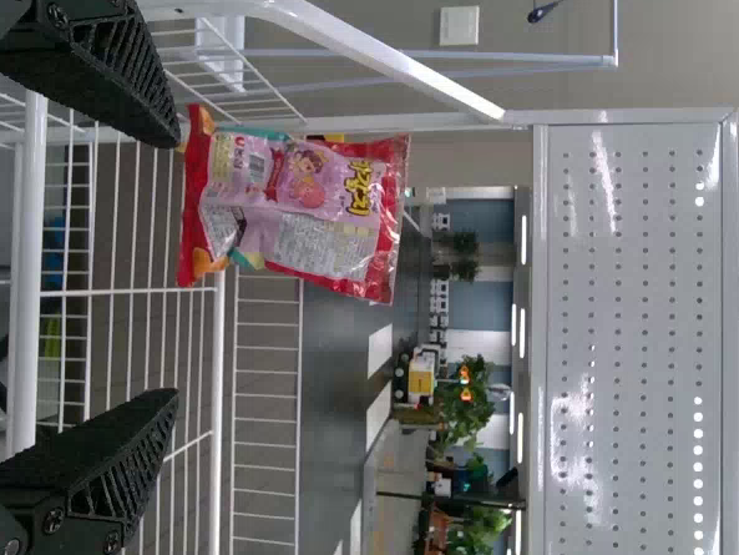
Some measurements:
I need to know which of the bag at (x=299, y=203) and point (x=35, y=213) is farther from the camera. -> bag at (x=299, y=203)
distance camera point (x=395, y=175)
I need it in meters. -> 0.506
For this image, determine the depth of point (x=595, y=212). I need it in meters. -> 0.485
Give me the depth of point (x=628, y=246). I need it in meters. -> 0.480
is point (x=618, y=222) closer than 0.2 meters to the camera
True or false? -> False
Checking: how far is point (x=588, y=187) from my camera right now? I need it in meters. -> 0.486
